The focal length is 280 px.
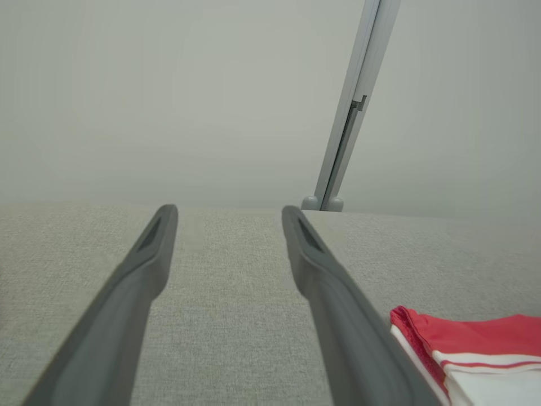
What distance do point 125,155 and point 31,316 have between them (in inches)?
19.38

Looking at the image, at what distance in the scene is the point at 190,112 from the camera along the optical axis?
1.963 ft

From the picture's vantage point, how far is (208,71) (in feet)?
1.843

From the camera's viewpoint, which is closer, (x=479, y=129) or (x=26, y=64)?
(x=26, y=64)

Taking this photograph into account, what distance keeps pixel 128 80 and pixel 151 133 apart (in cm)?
12.0

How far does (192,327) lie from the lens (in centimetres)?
22.5

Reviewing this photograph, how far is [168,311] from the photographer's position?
0.234 meters

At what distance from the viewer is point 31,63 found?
49.8 cm

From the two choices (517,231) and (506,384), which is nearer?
(506,384)

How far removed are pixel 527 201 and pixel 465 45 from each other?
0.513 metres

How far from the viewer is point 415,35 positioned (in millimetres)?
586

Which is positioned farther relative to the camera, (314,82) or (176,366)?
(314,82)

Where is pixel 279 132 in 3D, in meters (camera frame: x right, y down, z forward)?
(0.020, -0.165, 0.653)

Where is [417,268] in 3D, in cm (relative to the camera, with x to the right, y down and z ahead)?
(17.1, 7.6, 34.5)

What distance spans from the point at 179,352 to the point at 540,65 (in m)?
0.911

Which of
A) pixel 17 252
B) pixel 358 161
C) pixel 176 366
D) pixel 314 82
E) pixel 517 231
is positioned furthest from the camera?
pixel 358 161

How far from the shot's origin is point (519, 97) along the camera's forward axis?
680 millimetres

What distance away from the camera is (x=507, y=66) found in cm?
64.0

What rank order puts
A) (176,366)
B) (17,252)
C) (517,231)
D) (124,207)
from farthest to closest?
(517,231), (124,207), (17,252), (176,366)

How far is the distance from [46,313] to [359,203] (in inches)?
28.62

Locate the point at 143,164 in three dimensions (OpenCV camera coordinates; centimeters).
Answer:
(-30.9, -9.4, 64.4)

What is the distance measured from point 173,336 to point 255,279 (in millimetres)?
95

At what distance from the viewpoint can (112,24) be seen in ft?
1.611
